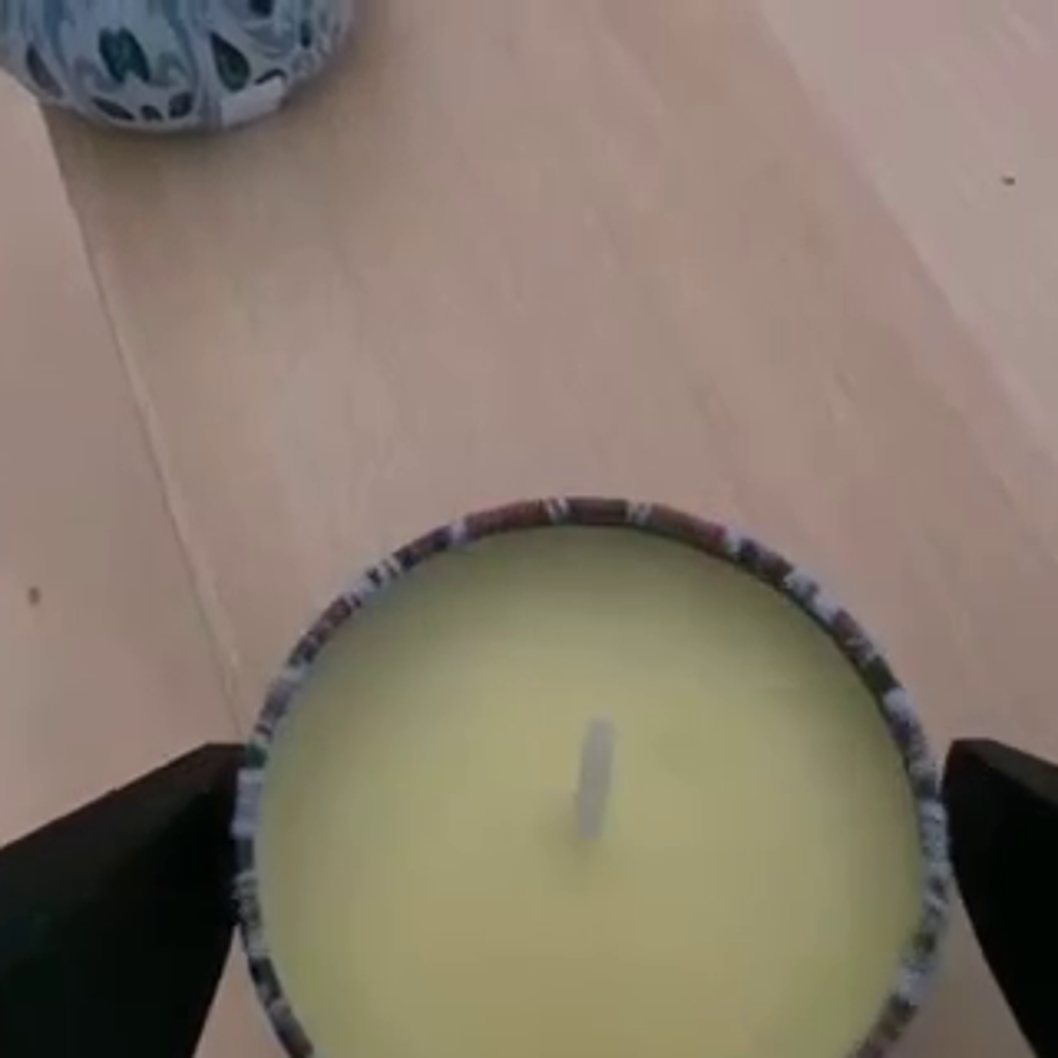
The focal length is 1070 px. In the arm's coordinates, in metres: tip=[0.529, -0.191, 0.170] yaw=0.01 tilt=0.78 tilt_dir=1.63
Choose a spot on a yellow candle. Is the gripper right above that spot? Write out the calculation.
Yellow candle: pixel (583, 841)
Spot straight below the gripper: (593, 786)
Gap right in the image ≈ -0.002 m
Gap up in the image ≈ -0.009 m
Image right, in the arm's axes = (cos(yaw), sin(yaw)) = (cos(0.01), sin(0.01)) = (1.000, 0.010)
Image up, in the arm's axes = (-sin(yaw), cos(yaw)) = (-0.010, 1.000)
Move = gap right * image right + gap up * image up = -0.002 * (1.000, 0.010) + (-0.009) * (-0.010, 1.000) = (-0.002, -0.009) m
New position = tip + move = (0.529, -0.191) + (-0.002, -0.009) = (0.527, -0.200) m
Length of the move = sqrt((-0.002)^2 + (-0.009)^2) = 0.009 m
Lined up (within 0.02 m)? 0.009 < 0.02, so yes
